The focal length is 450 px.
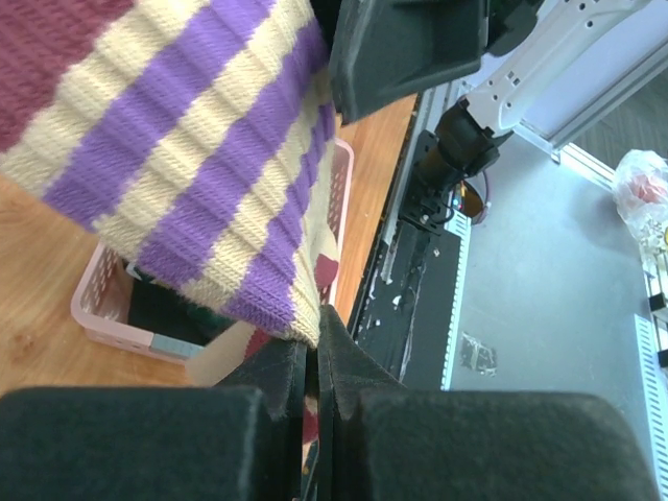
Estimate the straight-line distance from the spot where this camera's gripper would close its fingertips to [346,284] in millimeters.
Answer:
399

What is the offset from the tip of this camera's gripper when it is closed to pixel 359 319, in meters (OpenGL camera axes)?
(0.036, -0.062, -0.383)

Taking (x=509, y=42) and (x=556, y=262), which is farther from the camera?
(x=556, y=262)

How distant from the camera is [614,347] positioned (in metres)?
0.707

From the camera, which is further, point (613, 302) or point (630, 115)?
point (630, 115)

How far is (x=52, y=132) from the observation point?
78 mm

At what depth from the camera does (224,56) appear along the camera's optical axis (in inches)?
3.77

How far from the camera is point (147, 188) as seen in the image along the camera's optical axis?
0.091 metres

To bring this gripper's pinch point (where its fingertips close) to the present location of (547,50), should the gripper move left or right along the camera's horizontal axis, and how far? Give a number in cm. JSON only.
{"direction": "right", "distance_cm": 23.0}

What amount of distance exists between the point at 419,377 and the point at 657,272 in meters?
0.614

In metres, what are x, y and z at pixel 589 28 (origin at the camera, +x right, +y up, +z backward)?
(0.251, 0.218, -0.450)

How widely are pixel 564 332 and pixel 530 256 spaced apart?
0.126 meters

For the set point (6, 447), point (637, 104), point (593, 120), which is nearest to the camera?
point (6, 447)

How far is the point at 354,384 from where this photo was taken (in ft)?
0.267

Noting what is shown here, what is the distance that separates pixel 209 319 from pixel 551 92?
2.600 feet

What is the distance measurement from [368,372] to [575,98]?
93.9 cm

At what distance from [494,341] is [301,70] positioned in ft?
1.835

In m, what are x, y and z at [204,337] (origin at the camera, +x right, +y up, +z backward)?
(-0.114, -0.076, -0.389)

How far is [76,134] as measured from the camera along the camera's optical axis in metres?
0.082

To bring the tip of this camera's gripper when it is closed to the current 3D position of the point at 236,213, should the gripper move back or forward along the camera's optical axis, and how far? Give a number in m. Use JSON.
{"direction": "back", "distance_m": 0.048}

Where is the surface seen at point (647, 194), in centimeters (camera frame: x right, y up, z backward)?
(57.3, 10.2, -83.8)

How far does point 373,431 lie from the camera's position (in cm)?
3.4

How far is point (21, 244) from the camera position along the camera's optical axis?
407 millimetres

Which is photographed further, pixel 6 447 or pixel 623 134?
pixel 623 134

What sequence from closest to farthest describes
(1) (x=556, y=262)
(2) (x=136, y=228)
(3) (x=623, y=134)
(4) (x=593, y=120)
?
1. (2) (x=136, y=228)
2. (1) (x=556, y=262)
3. (4) (x=593, y=120)
4. (3) (x=623, y=134)

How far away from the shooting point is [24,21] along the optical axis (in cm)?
7.9

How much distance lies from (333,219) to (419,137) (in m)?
0.321
